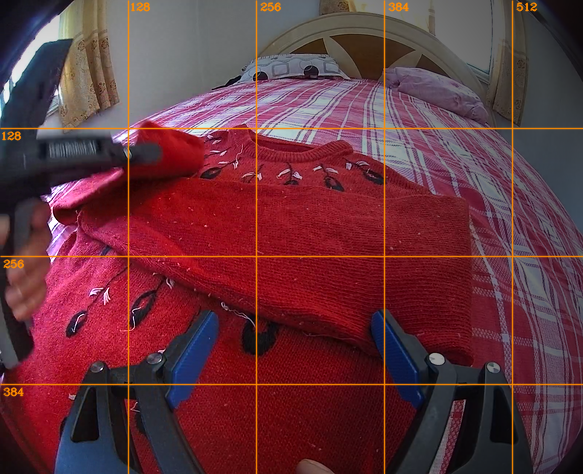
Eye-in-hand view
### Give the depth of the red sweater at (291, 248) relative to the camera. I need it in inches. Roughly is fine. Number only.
6

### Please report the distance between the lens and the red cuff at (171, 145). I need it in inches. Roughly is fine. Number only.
7

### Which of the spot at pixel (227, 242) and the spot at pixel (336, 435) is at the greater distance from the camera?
spot at pixel (227, 242)

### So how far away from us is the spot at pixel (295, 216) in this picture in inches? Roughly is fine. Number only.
6

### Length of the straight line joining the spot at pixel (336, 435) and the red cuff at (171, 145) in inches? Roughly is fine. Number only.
10

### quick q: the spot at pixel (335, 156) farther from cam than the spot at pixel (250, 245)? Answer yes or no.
yes

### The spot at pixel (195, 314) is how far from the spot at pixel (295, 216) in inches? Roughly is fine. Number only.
4

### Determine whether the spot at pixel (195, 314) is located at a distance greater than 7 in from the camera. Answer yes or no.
no

